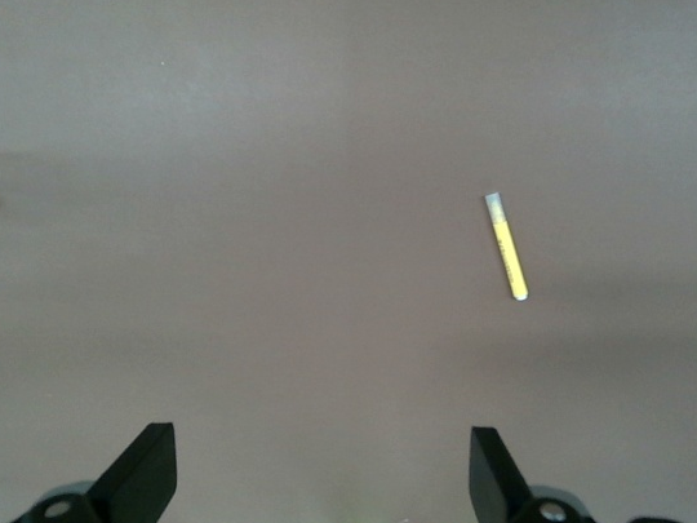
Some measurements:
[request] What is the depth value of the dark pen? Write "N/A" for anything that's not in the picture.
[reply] N/A
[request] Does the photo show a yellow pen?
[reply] Yes.
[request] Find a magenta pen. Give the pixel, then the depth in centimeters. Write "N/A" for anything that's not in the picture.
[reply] N/A
